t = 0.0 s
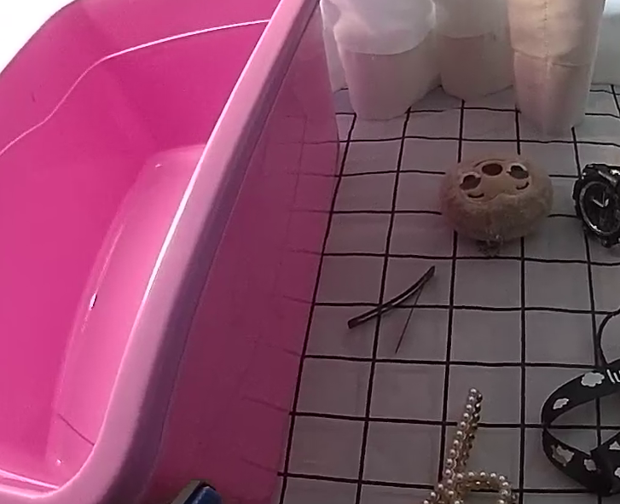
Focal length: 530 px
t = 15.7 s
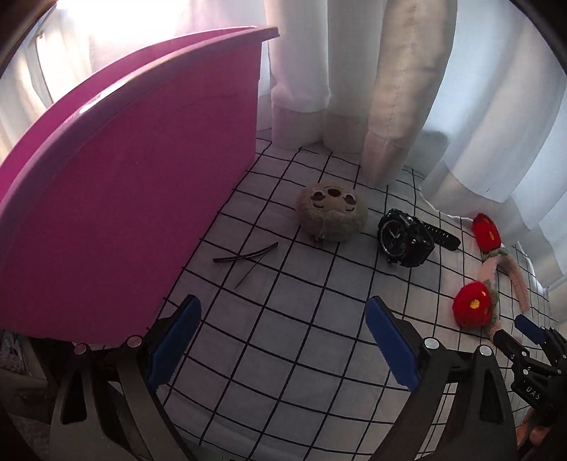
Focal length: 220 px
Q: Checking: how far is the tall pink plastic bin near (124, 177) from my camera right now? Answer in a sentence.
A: The tall pink plastic bin near (124, 177) sits about 3.7 inches away.
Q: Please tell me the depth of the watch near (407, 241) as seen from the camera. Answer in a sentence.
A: That's 7.4 inches.
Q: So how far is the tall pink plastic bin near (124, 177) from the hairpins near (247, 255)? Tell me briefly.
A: Around 5.8 inches.
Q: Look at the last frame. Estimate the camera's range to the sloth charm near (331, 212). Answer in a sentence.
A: It's 8.1 inches away.
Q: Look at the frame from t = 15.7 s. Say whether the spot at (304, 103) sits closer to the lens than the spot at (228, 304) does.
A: no
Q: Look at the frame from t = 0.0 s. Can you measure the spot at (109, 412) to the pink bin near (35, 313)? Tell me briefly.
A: Just about 11.0 inches.
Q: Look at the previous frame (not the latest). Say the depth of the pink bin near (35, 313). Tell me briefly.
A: Roughly 14.5 inches.
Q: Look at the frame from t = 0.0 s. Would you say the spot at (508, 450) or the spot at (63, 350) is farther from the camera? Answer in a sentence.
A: I think the spot at (63, 350).
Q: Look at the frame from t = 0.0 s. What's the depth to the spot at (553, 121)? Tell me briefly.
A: Somewhere near 15.0 inches.
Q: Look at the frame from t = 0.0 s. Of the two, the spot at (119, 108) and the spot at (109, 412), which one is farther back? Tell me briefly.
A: The spot at (119, 108), I'd say.
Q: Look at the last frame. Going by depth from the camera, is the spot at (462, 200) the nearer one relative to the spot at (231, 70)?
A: no
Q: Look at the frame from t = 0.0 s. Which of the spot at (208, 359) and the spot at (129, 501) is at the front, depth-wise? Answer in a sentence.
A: The closer one is the spot at (129, 501).
